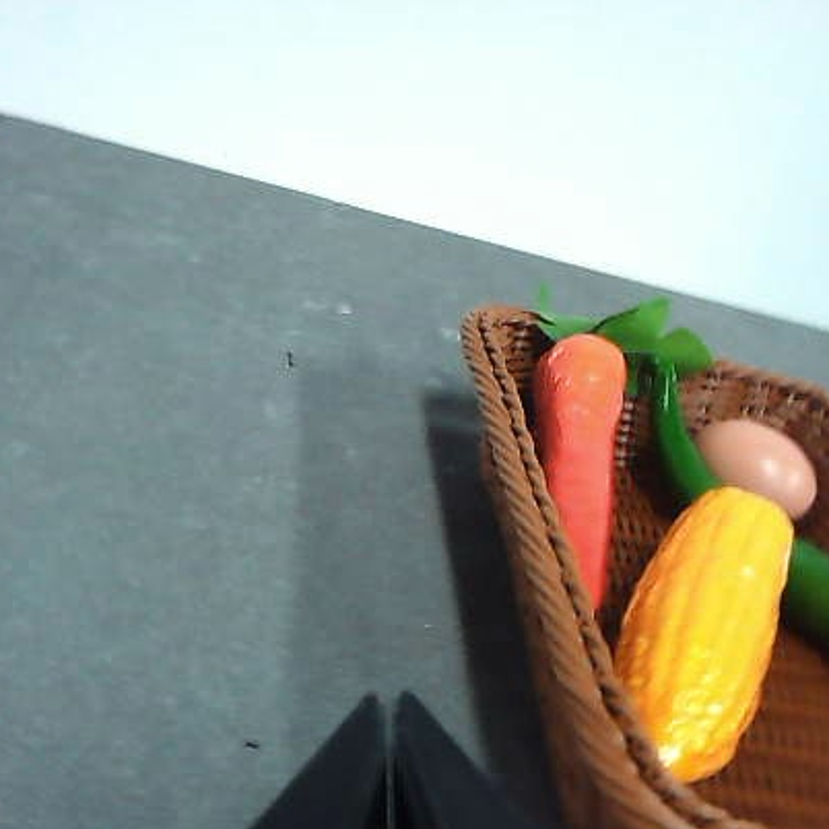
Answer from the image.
Operator: Pulled directly away from the camera, would the corn lead the way ahead of the egg located at x=757, y=467?
Robot: no
Operator: Should a gripper that must stay clear of the corn avoid moving left from the carrot, as seen by the camera?
Robot: no
Operator: Gripper's trailing side when heading for the carrot, camera view: left or right?
Robot: left
Operator: Turned upside down by a half turn, would the image show the egg located at x=757, y=467 in its left half?
Robot: yes
Operator: After exchanging the positions of the egg located at x=757, y=467 and the corn, would the camera see the corn as the more distant of the two?
Robot: yes
Operator: Treating the image as a 2D array with row 0 at the bottom, is the corn in a lower-numbered row than the carrot?
Robot: yes
